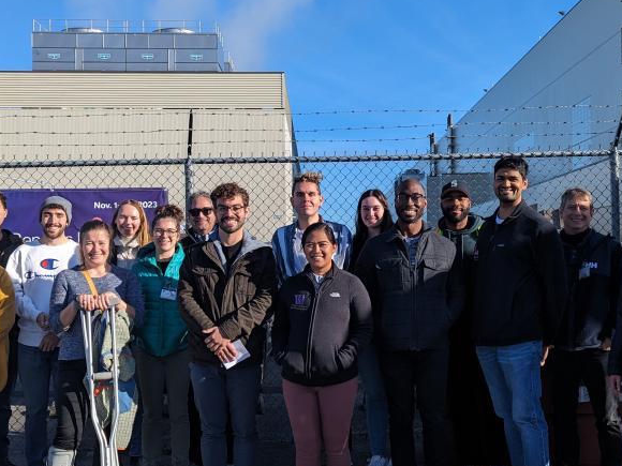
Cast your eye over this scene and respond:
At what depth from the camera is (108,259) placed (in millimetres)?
4554

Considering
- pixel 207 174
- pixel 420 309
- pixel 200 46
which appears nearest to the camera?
pixel 420 309

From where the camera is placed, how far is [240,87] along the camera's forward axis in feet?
97.9

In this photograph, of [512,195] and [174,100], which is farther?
[174,100]

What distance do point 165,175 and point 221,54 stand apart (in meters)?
33.4

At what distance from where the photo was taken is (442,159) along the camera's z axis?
5937 mm

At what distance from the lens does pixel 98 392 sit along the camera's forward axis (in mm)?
3952

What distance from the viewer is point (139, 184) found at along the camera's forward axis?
21099mm

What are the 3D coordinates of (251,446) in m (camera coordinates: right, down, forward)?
(-0.36, 1.29, 4.04)

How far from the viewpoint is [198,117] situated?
26.5 m

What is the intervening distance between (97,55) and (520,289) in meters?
54.8

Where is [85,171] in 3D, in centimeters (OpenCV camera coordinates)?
(-726, -196, 2211)

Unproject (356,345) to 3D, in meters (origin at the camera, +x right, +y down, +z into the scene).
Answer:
(0.26, 0.65, 3.83)

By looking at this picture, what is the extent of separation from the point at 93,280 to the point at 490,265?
2423 mm

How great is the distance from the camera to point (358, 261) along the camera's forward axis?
13.6 feet

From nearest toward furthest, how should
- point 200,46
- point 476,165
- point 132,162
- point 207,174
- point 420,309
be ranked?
point 420,309, point 132,162, point 207,174, point 476,165, point 200,46

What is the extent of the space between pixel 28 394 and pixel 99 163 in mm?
2131

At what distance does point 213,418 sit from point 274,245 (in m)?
1.27

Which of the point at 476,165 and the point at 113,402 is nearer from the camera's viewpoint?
the point at 113,402

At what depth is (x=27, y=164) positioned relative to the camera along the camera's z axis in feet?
18.7

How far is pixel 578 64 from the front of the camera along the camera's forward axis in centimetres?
3451

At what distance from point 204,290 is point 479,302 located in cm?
166

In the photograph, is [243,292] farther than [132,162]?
No
